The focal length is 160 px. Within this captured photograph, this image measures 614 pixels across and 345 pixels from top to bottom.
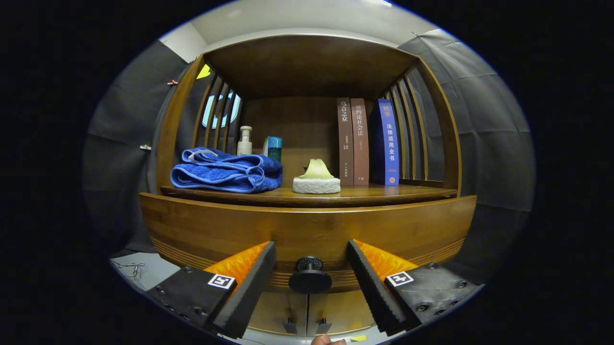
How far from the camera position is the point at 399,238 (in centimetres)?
15.0

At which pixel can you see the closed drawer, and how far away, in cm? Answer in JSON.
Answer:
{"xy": [307, 230], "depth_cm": 14.8}

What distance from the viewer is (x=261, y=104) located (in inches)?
20.49

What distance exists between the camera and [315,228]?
14.8cm

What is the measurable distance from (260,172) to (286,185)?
13.5 cm

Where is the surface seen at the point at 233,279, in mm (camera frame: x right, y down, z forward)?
(-46, 69, 67)

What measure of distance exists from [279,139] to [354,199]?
0.302 meters

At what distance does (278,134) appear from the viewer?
1.723 ft

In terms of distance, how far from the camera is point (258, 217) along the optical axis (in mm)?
147

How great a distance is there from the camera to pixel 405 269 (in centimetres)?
7.6

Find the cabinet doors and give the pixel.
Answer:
(307, 314)

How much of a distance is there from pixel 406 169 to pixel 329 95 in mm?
404

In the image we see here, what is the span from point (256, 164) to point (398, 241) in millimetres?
236

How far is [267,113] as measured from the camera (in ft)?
1.714

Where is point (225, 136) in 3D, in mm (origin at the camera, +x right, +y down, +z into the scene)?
(-266, -153, 425)

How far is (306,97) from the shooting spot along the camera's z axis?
1.712 ft

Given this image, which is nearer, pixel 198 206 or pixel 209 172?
pixel 198 206

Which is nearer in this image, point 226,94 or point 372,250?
point 372,250

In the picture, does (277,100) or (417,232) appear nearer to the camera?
(417,232)
